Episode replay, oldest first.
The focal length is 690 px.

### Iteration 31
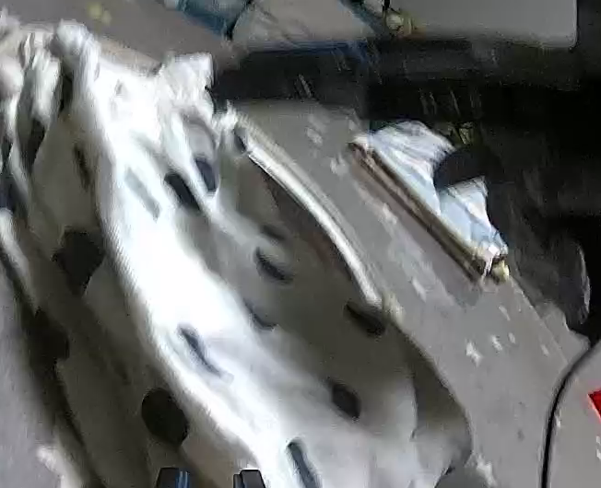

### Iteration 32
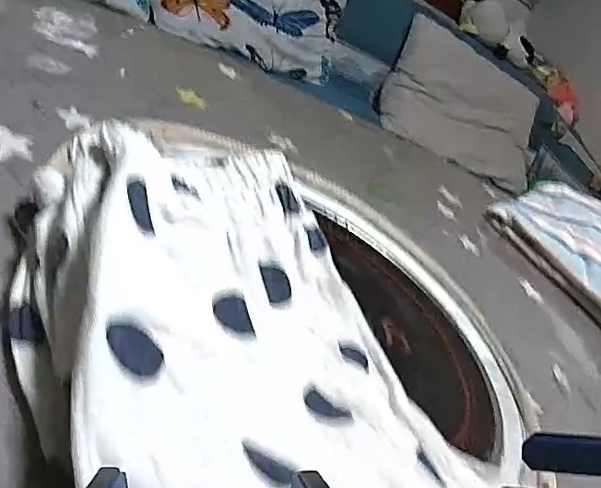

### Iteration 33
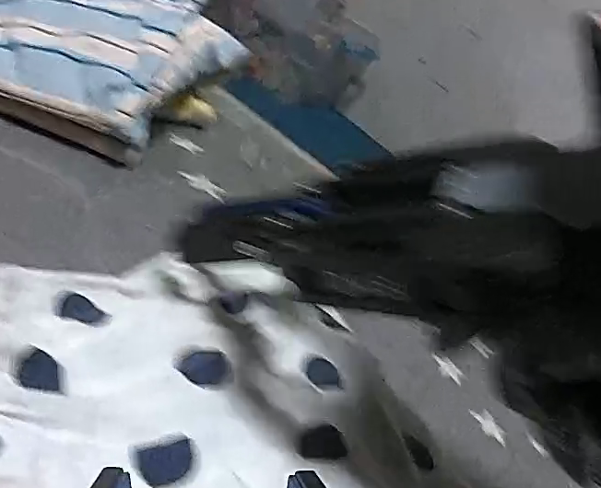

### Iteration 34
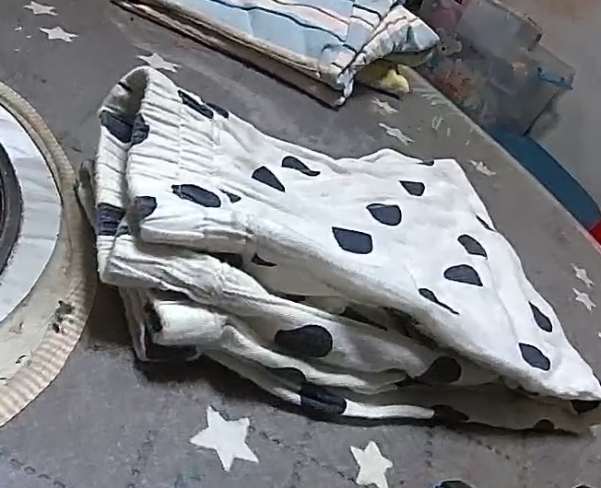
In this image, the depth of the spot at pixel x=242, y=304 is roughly 23.6 centimetres.
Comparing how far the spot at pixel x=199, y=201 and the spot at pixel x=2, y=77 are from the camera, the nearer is the spot at pixel x=199, y=201.
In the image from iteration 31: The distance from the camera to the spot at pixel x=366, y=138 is 75.3 centimetres.
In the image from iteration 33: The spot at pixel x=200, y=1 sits 51.8 centimetres from the camera.
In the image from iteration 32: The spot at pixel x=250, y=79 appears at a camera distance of 61.4 centimetres.
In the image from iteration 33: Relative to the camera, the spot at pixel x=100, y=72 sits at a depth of 40.6 centimetres.
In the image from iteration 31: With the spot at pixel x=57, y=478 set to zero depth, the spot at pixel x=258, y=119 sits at 39.9 centimetres.
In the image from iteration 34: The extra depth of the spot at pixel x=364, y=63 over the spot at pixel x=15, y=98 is 19.5 centimetres.
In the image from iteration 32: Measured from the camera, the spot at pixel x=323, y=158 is 54.4 centimetres away.
